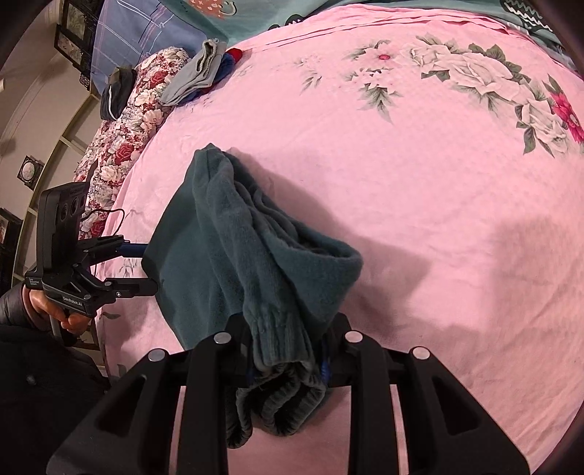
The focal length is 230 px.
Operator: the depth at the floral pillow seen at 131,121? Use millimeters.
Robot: ~515 mm
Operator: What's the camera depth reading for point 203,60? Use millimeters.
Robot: ~353 mm
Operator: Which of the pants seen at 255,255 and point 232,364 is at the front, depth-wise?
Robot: Point 232,364
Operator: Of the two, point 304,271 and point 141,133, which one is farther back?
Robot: Point 141,133
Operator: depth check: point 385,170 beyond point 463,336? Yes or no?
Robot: Yes
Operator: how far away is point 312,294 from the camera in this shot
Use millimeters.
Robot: ~91 mm
